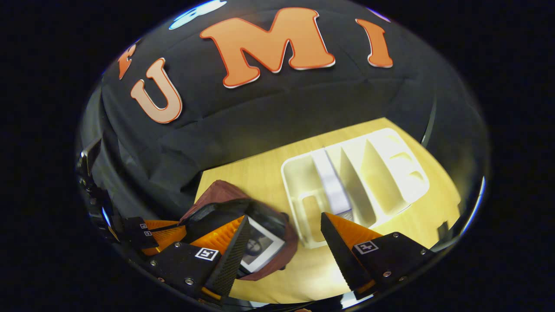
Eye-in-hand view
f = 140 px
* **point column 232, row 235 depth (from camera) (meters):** 0.098
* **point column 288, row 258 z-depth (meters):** 0.295
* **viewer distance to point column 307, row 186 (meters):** 0.423
